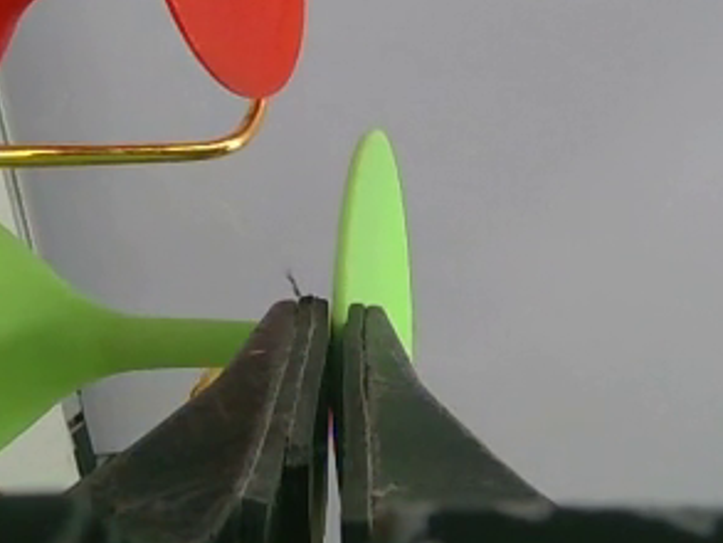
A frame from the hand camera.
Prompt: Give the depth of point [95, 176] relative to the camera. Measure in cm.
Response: 73.6 cm.

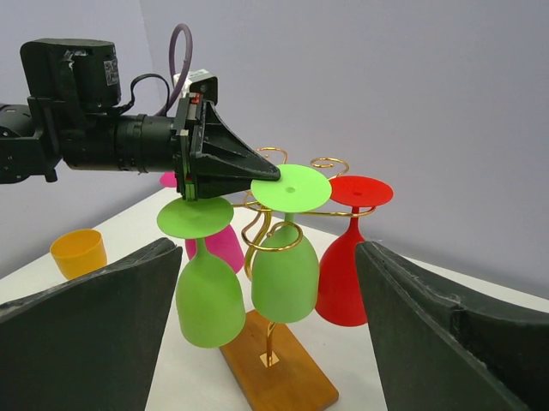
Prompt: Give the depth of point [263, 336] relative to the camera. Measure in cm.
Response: 59.2 cm.

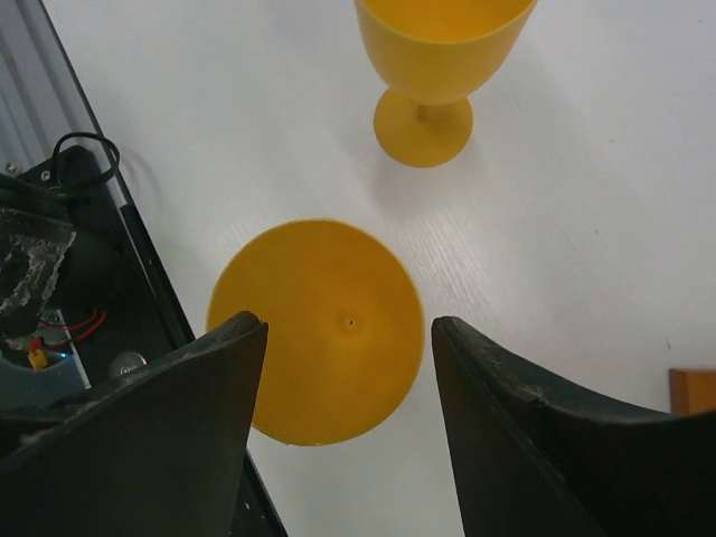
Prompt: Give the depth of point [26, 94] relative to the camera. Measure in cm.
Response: 37.1 cm.

